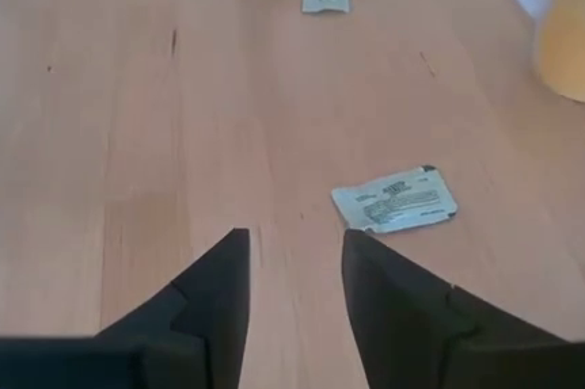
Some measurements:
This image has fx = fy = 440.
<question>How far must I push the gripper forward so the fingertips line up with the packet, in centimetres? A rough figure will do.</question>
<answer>About 12 centimeters</answer>
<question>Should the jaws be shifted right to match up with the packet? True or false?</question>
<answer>True</answer>
